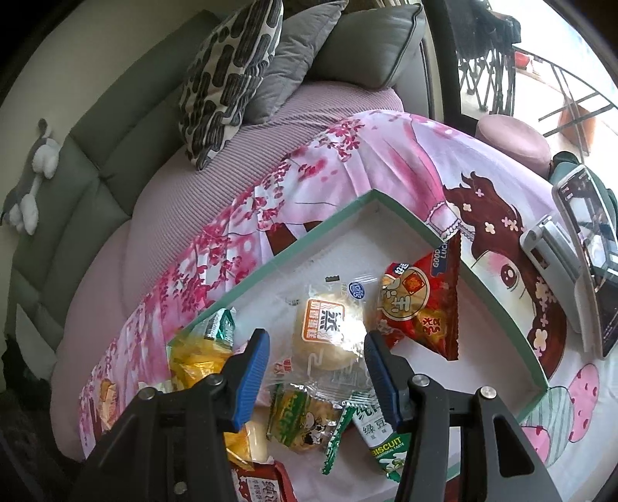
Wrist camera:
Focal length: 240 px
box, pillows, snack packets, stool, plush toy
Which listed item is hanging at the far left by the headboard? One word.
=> Plush
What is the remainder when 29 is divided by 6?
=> It's five
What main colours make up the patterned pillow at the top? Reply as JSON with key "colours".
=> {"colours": ["black", "white"]}
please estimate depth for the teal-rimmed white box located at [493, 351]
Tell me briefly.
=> The camera is separated from the teal-rimmed white box located at [493, 351] by 0.134m.
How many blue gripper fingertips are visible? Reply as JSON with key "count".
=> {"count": 2}
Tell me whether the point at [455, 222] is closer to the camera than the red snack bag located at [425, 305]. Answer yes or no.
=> No
